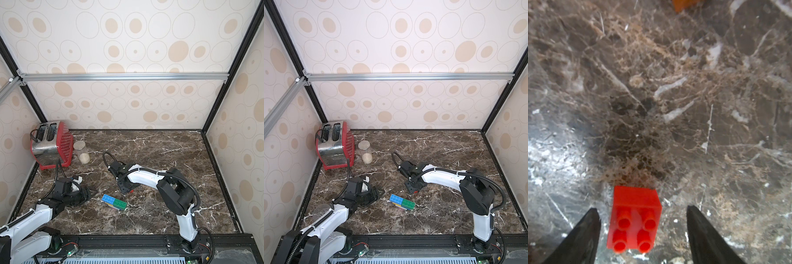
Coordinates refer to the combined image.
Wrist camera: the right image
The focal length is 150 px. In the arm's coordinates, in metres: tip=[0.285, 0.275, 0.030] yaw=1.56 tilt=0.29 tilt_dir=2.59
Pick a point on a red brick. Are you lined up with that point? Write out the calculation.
Red brick: at (634, 217)
Going straight down, the gripper lands at: (644, 216)
Error right in the picture ~ -0.006 m
Error up in the picture ~ 0.002 m
Picture right, in the arm's axes = (cos(yaw), sin(yaw)) = (cos(1.56), sin(1.56)) = (0.011, 1.000)
Picture up, in the arm's axes = (-sin(yaw), cos(yaw)) = (-1.000, 0.011)
Move = error right * picture right + error up * picture up = -0.006 * (0.011, 1.000) + 0.002 * (-1.000, 0.011) = (-0.002, -0.006) m
Goal = tip + move = (0.285, 0.275) + (-0.002, -0.006) = (0.283, 0.269) m
Length of the move = sqrt((-0.002)**2 + (-0.006)**2) = 0.006 m
Lined up (within 0.02 m)? 0.006 < 0.02, so yes
